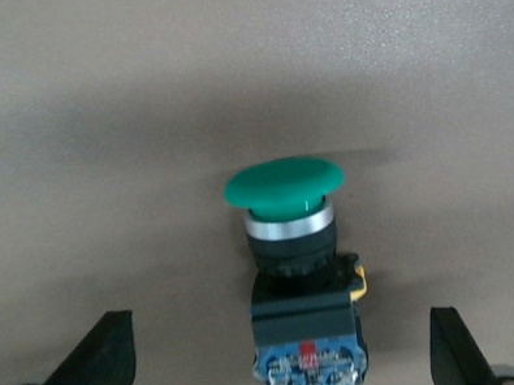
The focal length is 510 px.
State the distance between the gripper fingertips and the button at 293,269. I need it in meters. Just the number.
0.016
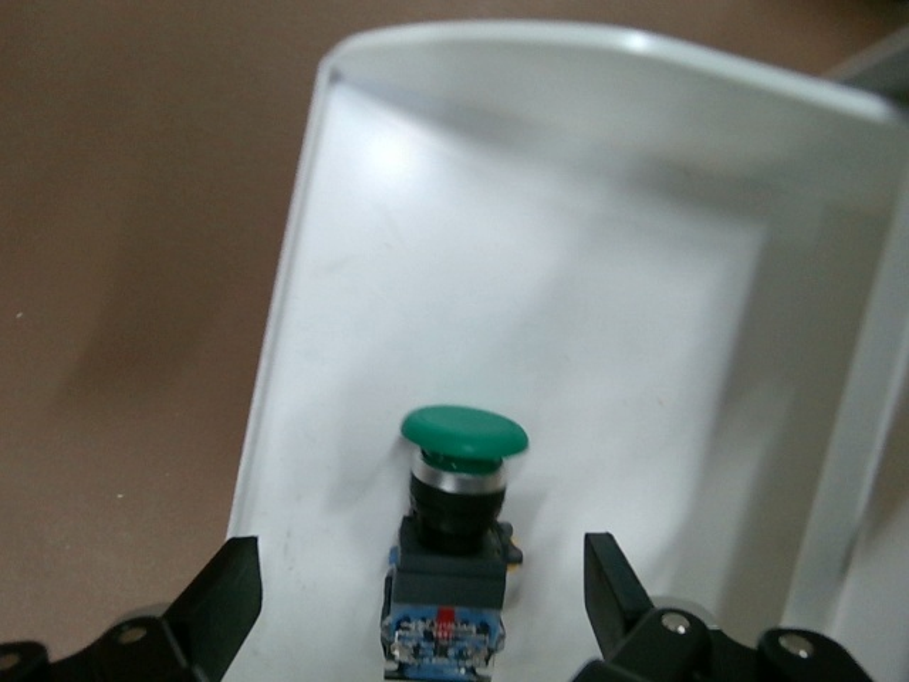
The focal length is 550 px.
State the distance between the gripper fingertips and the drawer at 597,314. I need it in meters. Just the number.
0.113
